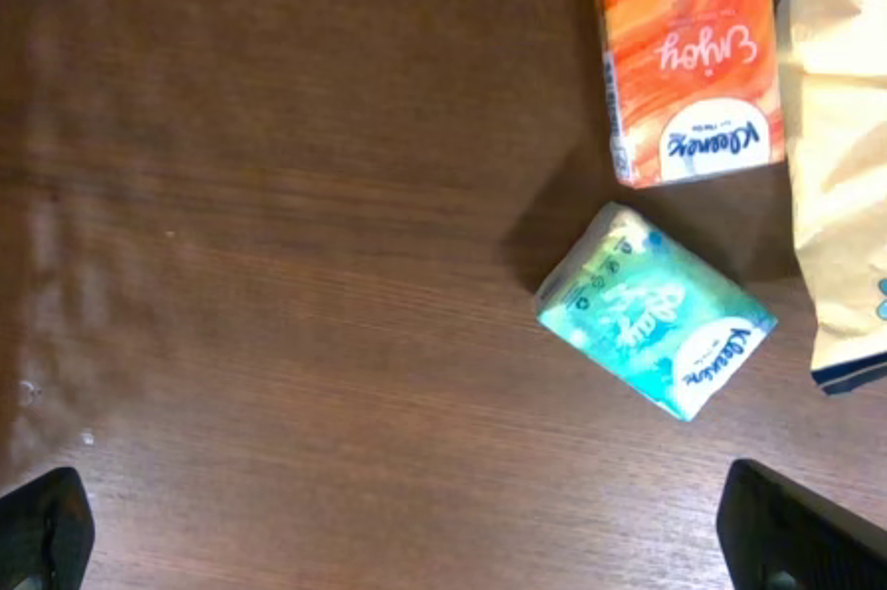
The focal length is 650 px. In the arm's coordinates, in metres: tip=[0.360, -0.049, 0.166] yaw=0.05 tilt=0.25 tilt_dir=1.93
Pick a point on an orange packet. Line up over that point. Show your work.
Orange packet: at (688, 0)
Where the gripper would land: (441, 261)
Error right in the picture ≈ 0.080 m
Error up in the picture ≈ 0.096 m
Picture right, in the arm's axes = (cos(yaw), sin(yaw)) = (cos(0.05), sin(0.05)) = (0.999, 0.050)
Picture up, in the arm's axes = (-sin(yaw), cos(yaw)) = (-0.050, 0.999)
Move = error right * picture right + error up * picture up = 0.080 * (0.999, 0.050) + 0.096 * (-0.050, 0.999) = (0.075, 0.100) m
New position = tip + move = (0.360, -0.049) + (0.075, 0.100) = (0.435, 0.051) m
Length of the move = sqrt(0.075^2 + 0.100^2) = 0.125 m
Lined up before the move (within 0.02 m)? 0.125 >= 0.02, so no
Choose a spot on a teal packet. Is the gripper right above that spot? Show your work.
Teal packet: at (634, 301)
Where the gripper would land: (441, 261)
Error right in the picture ≈ 0.072 m
Error up in the picture ≈ -0.008 m
Picture right, in the arm's axes = (cos(yaw), sin(yaw)) = (cos(0.05), sin(0.05)) = (0.999, 0.050)
Picture up, in the arm's axes = (-sin(yaw), cos(yaw)) = (-0.050, 0.999)
Move = error right * picture right + error up * picture up = 0.072 * (0.999, 0.050) + (-0.008) * (-0.050, 0.999) = (0.072, -0.004) m
New position = tip + move = (0.360, -0.049) + (0.072, -0.004) = (0.432, -0.053) m
Length of the move = sqrt(0.072^2 + (-0.004)^2) = 0.072 m
Lined up (within 0.02 m)? 0.072 >= 0.02, so no
